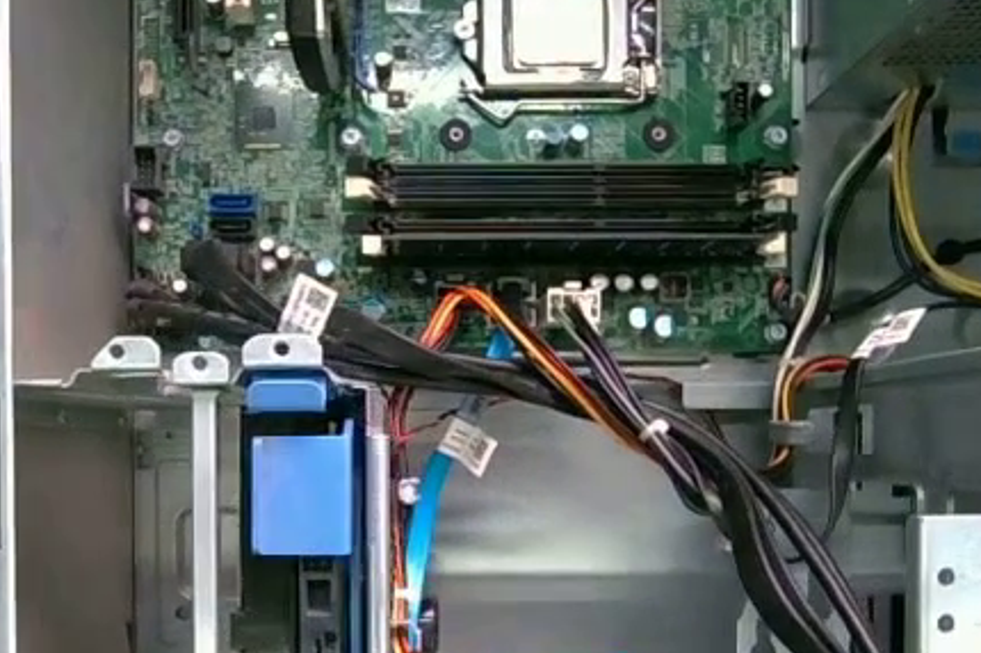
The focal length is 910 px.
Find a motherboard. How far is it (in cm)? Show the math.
Position in the image: (528, 101)
Edges: (135, 132), (795, 132)
Apparent span = 795 - 135 = 660 px
Real span ≈ 24.4 cm
Depth = focal length · real span / apparent span = 910 · 24.4 / 660 = 33.6 cm
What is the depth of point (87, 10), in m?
0.290
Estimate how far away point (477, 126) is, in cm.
33.3
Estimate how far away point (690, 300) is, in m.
0.332
